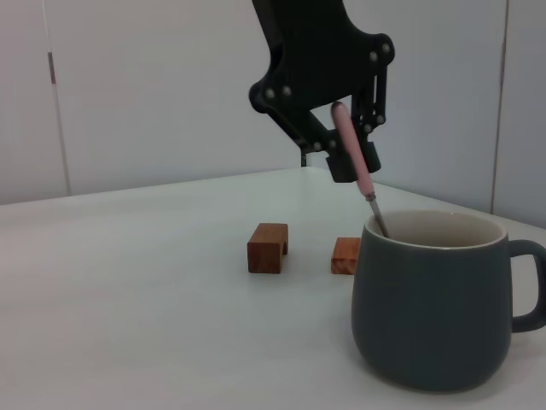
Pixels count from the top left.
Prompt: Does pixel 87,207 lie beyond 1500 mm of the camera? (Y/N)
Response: N

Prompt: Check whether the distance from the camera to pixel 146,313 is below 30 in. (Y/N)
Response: Y

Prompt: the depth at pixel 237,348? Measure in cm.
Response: ~34.0 cm

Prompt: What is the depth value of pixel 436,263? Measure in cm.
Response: ~26.4 cm

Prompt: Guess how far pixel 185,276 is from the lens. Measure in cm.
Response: ~45.9 cm

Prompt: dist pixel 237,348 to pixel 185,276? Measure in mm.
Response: ~135 mm

